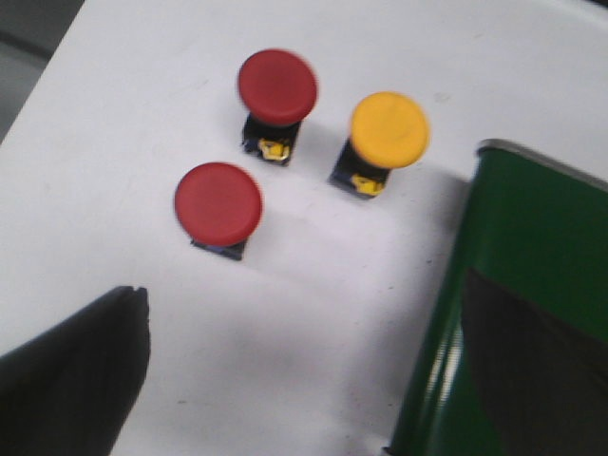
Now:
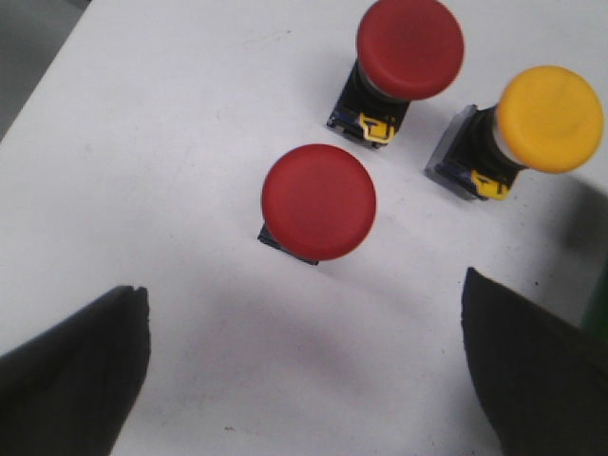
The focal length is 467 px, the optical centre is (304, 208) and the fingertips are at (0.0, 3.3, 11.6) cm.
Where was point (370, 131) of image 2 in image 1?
[270, 151]
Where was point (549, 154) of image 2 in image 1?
[390, 154]
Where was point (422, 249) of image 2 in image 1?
[331, 242]
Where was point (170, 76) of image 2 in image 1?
[112, 124]
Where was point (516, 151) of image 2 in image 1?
[366, 155]
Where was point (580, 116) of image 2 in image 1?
[409, 125]
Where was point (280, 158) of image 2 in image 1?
[185, 175]
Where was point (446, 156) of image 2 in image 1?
[336, 165]
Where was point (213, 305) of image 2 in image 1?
[161, 303]
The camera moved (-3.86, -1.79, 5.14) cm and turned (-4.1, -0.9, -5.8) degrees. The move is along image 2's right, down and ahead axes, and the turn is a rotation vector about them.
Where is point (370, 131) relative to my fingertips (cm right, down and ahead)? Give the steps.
Match in image 1: (270, 151)
Lens distortion: small
Corrected for the turn = (270, 151) rotated by (4.1, 0.9, 5.8) degrees = (285, 114)
Disparity in x = 285 - 370 = -85 px
Pixels from centre = 285 - 304 = -19 px
Depth = (focal length × move right - pixels from centre × move ahead) / disparity = (467 × (-3.86) - (-19) × 5.14) / (-85) = (-1802.62 - (-97.66)) / (-85) = -1704.96 / (-85) = 20.1 cm
Right of the camera = (x - centre x) × depth / focal length = (370 - 304) × 20.1 / 467 = 2.8 cm
Down from the camera = (y - centre y) × depth / focal length = (131 - 208) × 20.1 / 467 = -3.3 cm
Offset = (right, down, depth) - fingertips = (2.8, -3.3, 20.1) - (0.0, 3.3, 11.6) = (2.8, -6.6, 8.5) cm
Between the fingers? no
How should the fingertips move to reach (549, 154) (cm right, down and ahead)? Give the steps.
Match in image 1: (390, 154)
Lens distortion: small
Corrected for the turn = (390, 154) rotated by (4.1, 0.9, 5.8) degrees = (405, 129)
Disparity in x = 405 - 549 = -144 px
Pixels from centre = 405 - 304 = 101 px
Depth = (focal length × move right - pixels from centre × move ahead) / disparity = (467 × (-3.86) - 101 × 5.14) / (-144) = (-1802.62 - 519.14) / (-144) = -2321.76 / (-144) = 16.1 cm
Right of the camera ≈ 8.3 cm
Down from the camera ≈ -1.9 cm
Offset = (right, down, depth) - fingertips = (8.3, -1.9, 16.1) - (0.0, 3.3, 11.6) = (8.3, -5.2, 4.5) cm
Between the fingers? no
